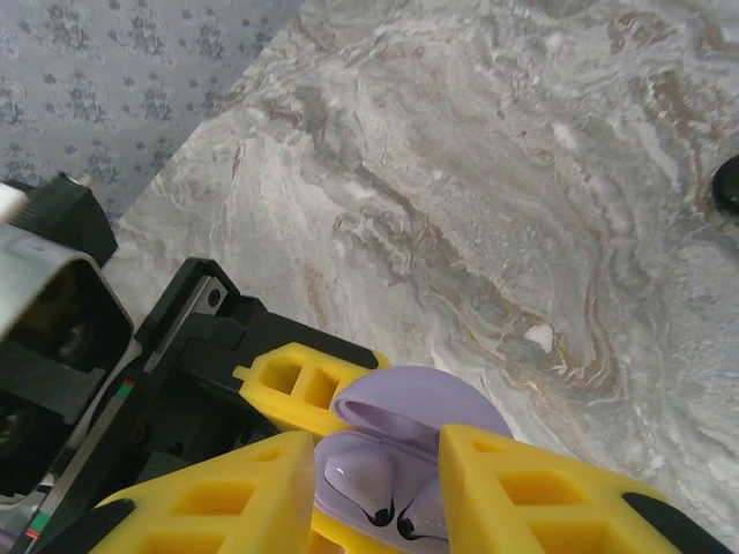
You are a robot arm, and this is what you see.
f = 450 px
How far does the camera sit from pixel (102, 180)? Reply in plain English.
Along the camera's viewing axis, pixel (102, 180) is 0.62 m out.

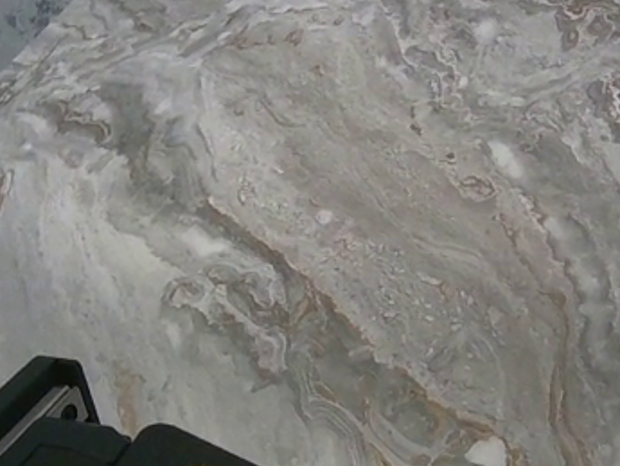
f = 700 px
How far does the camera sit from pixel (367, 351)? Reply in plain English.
Along the camera's viewing axis, pixel (367, 351) is 0.38 m out.

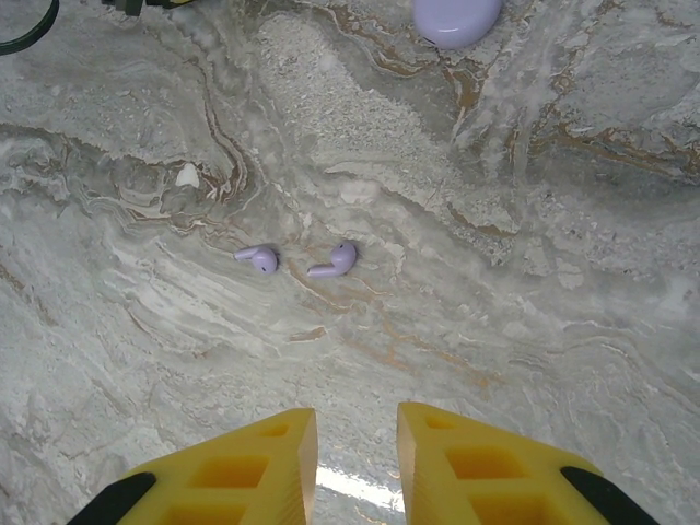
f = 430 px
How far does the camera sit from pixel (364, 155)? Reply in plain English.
Along the camera's viewing axis, pixel (364, 155) is 0.26 m out.

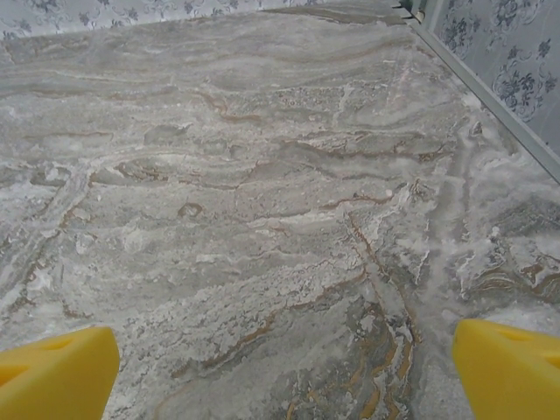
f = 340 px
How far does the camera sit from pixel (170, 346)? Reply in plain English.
Along the camera's viewing axis, pixel (170, 346) is 0.16 m out.

